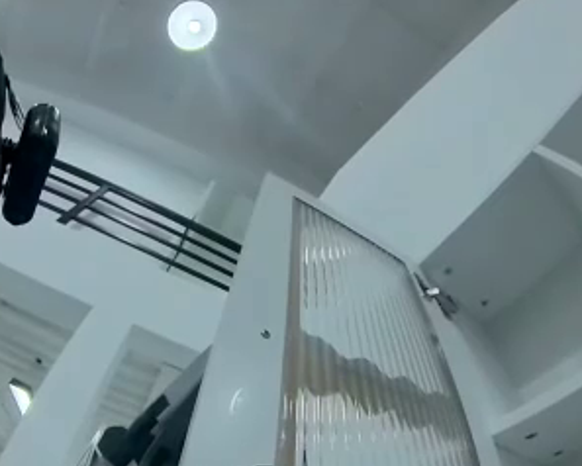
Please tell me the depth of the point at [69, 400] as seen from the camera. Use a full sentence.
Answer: The estimated depth of the point at [69, 400] from the camera is 0.794 m.
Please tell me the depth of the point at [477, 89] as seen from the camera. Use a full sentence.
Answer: The estimated depth of the point at [477, 89] from the camera is 1.137 m.
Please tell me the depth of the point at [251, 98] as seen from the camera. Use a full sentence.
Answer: The estimated depth of the point at [251, 98] from the camera is 4.285 m.
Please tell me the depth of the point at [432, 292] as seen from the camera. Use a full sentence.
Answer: The estimated depth of the point at [432, 292] from the camera is 0.433 m.
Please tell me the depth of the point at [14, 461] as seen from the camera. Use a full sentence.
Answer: The estimated depth of the point at [14, 461] from the camera is 0.519 m.
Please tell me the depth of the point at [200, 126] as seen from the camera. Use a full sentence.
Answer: The estimated depth of the point at [200, 126] from the camera is 4.410 m.
